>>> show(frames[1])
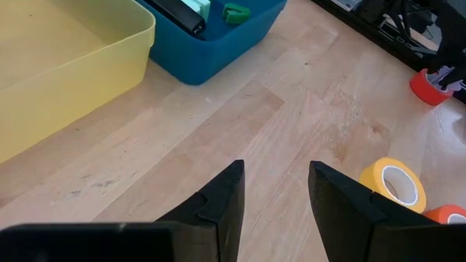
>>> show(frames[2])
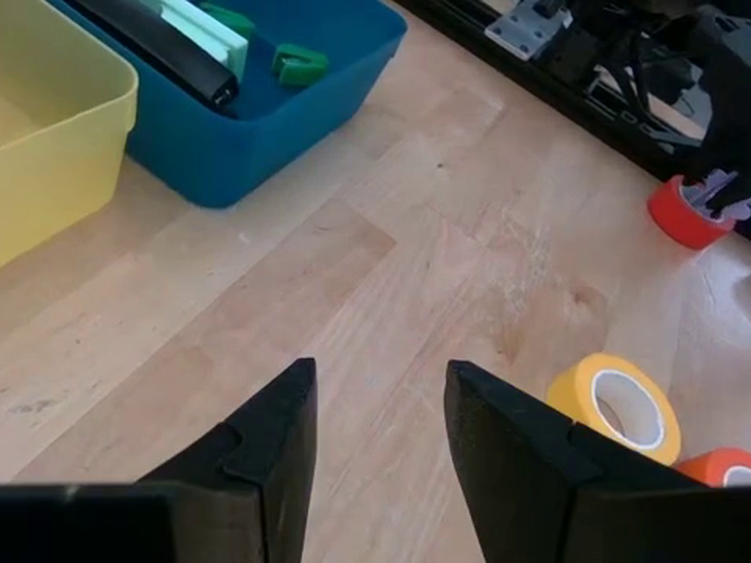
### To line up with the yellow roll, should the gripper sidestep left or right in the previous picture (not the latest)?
right

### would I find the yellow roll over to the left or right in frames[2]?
right

